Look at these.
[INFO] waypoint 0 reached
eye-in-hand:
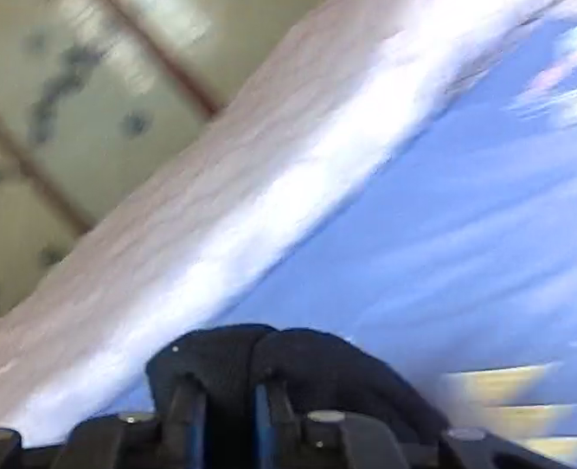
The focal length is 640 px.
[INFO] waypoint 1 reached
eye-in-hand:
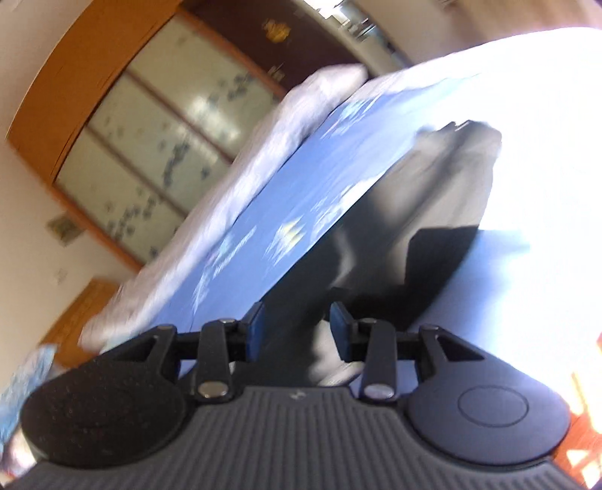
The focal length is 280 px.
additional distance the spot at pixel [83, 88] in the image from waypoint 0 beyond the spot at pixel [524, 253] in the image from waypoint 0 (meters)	1.66
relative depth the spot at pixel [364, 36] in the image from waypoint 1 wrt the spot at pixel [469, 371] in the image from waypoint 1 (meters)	2.15
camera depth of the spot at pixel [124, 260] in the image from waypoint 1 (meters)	2.29
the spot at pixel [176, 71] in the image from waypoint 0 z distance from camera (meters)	2.17
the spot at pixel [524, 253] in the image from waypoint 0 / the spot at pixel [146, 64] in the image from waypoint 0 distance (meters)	1.89
